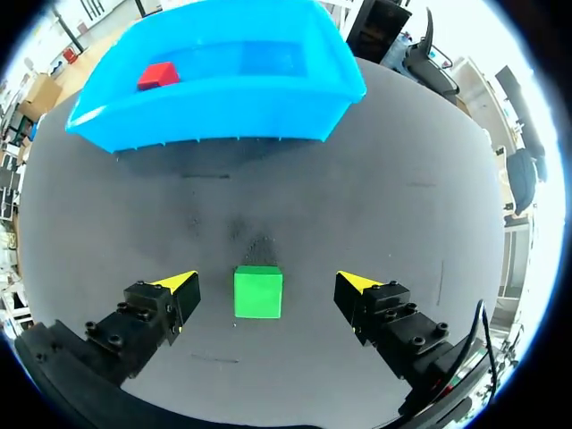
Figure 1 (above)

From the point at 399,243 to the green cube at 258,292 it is 5 in.
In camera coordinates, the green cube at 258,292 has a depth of 4 in.
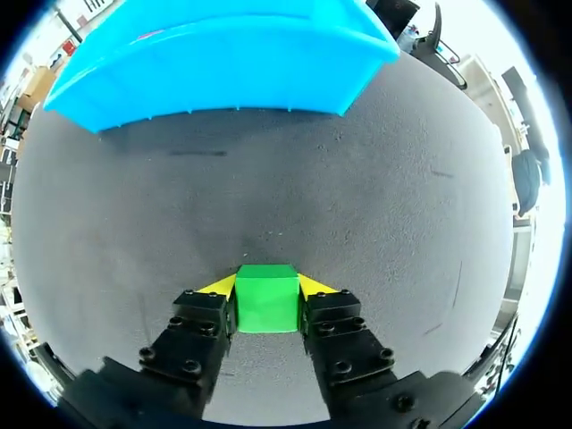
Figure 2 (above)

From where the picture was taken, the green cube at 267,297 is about 3 in away.
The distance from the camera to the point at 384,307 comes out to 4 in.
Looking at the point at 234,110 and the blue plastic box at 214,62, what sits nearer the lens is the blue plastic box at 214,62.
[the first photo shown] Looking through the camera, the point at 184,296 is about 3 in away.
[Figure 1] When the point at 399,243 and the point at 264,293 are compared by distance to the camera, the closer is the point at 264,293.
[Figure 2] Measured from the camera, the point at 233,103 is 4 in away.
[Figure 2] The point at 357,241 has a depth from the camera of 4 in.
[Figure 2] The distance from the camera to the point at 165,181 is 4 in.
